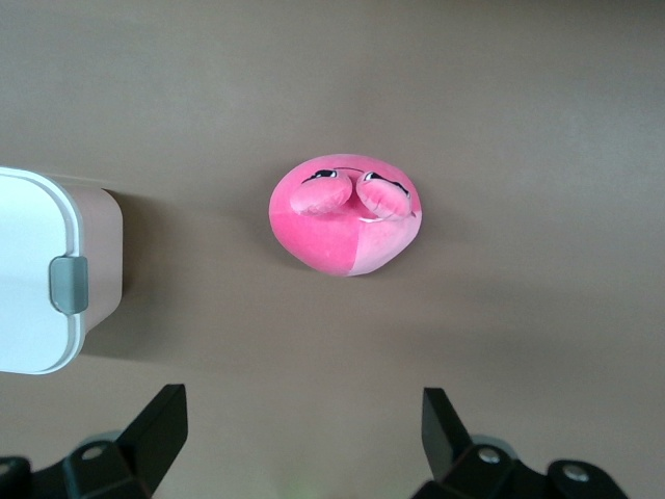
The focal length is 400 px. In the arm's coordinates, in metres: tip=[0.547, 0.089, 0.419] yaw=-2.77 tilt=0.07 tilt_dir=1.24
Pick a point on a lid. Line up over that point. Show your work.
Lid: pixel (43, 260)
Where the gripper would land: (334, 260)
Gap right in the picture ≈ -0.316 m
Gap up in the picture ≈ 0.007 m
Picture right, in the arm's axes = (cos(yaw), sin(yaw)) = (cos(-2.77), sin(-2.77)) = (-0.932, -0.363)
Picture up, in the arm's axes = (-sin(yaw), cos(yaw)) = (0.363, -0.932)
Move = gap right × picture right + gap up × picture up = -0.316 × (-0.932, -0.363) + 0.007 × (0.363, -0.932) = (0.297, 0.108) m
Target = tip + move = (0.547, 0.089) + (0.297, 0.108) = (0.844, 0.197) m
Length of the move = √(0.297² + 0.108²) = 0.316 m
Lined up before moving (within 0.02 m)? 0.316 ≥ 0.02, so no
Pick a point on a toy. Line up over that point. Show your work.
Toy: pixel (345, 210)
Where the gripper would land: (334, 260)
Gap right in the picture ≈ 0.013 m
Gap up in the picture ≈ 0.057 m
Picture right, in the arm's axes = (cos(yaw), sin(yaw)) = (cos(-2.77), sin(-2.77)) = (-0.932, -0.363)
Picture up, in the arm's axes = (-sin(yaw), cos(yaw)) = (0.363, -0.932)
Move = gap right × picture right + gap up × picture up = 0.013 × (-0.932, -0.363) + 0.057 × (0.363, -0.932) = (0.009, -0.058) m
Target = tip + move = (0.547, 0.089) + (0.009, -0.058) = (0.556, 0.031) m
Length of the move = √(0.009² + (-0.058)²) = 0.059 m
Lined up before moving (within 0.02 m)? 0.059 ≥ 0.02, so no
